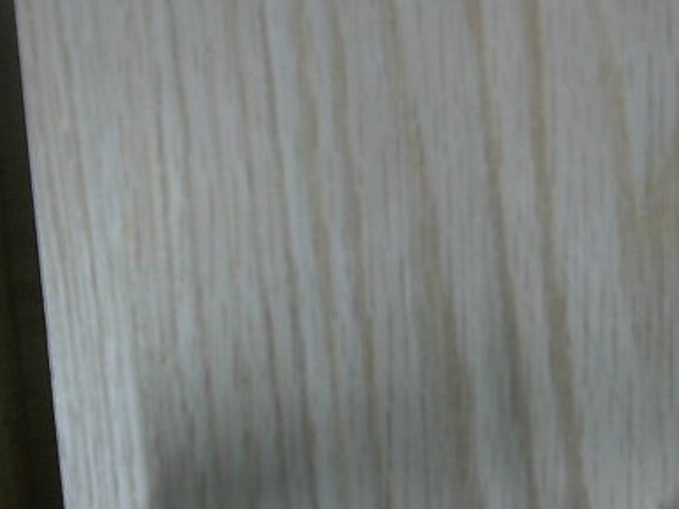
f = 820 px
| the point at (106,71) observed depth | 15.1cm. |
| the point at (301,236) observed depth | 15.3cm. |
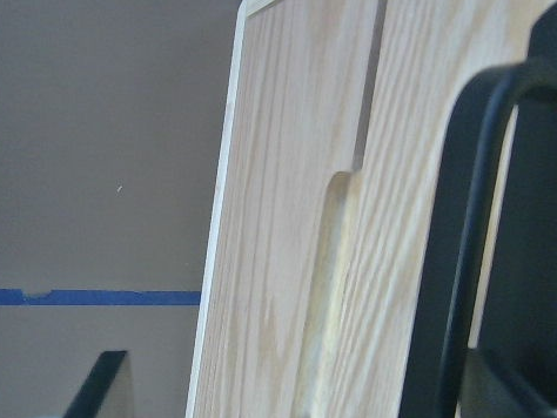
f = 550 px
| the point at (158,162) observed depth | 34.8cm. |
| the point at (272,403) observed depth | 26.5cm. |
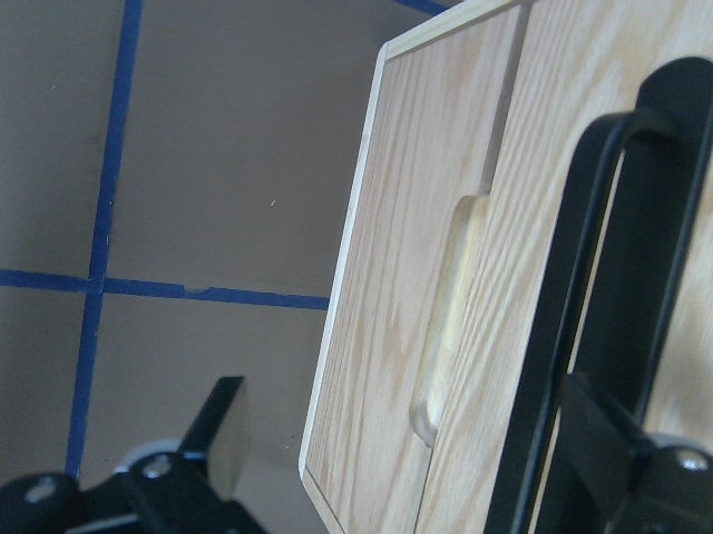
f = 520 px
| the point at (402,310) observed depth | 30.4cm. |
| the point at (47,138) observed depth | 31.2cm. |
